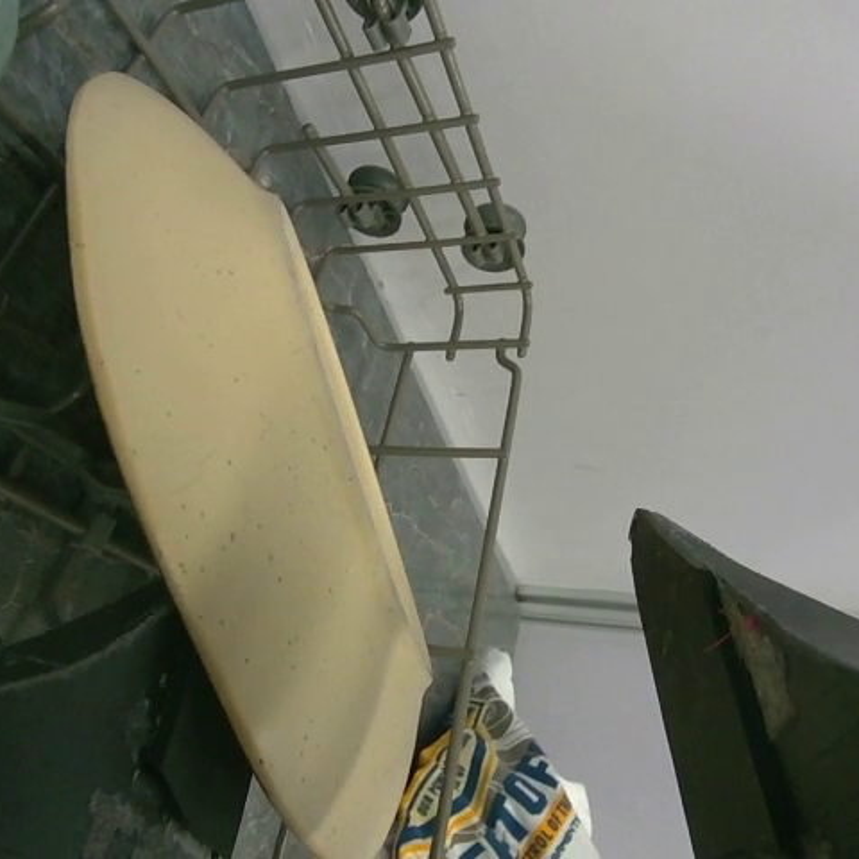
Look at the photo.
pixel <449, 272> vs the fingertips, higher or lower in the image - higher
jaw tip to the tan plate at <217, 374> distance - 64mm
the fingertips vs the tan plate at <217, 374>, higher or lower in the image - lower
